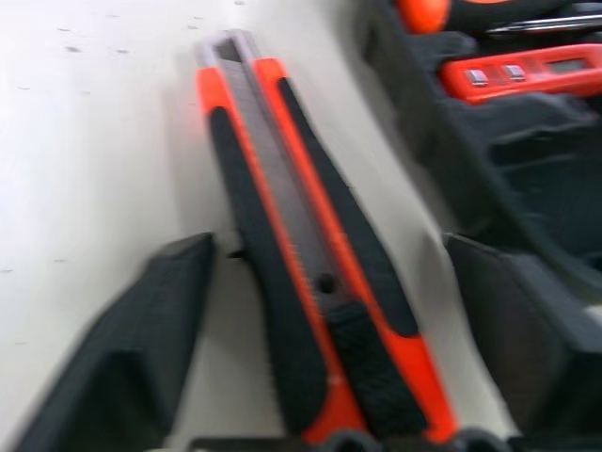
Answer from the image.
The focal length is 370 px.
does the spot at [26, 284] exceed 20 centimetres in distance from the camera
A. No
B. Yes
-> A. No
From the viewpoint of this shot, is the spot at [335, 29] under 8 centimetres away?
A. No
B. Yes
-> A. No
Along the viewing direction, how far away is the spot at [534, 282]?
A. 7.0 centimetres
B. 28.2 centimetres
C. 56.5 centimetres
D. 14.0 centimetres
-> A. 7.0 centimetres
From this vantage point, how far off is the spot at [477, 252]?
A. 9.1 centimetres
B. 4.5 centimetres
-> A. 9.1 centimetres
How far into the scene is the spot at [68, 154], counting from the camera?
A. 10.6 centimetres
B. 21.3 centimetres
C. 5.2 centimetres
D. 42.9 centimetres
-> A. 10.6 centimetres
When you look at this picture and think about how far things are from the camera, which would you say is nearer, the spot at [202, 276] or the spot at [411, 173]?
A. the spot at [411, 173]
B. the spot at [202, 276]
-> B. the spot at [202, 276]
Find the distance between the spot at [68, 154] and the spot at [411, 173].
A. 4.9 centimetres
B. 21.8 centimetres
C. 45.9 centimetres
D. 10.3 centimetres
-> D. 10.3 centimetres
